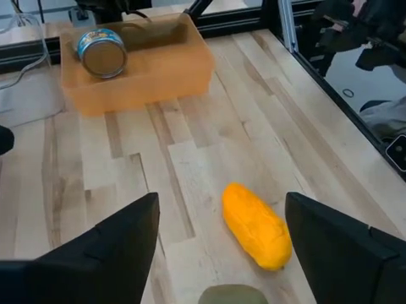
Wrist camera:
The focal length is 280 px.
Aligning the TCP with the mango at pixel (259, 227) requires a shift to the right.
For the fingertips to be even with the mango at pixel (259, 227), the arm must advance 16 centimetres.
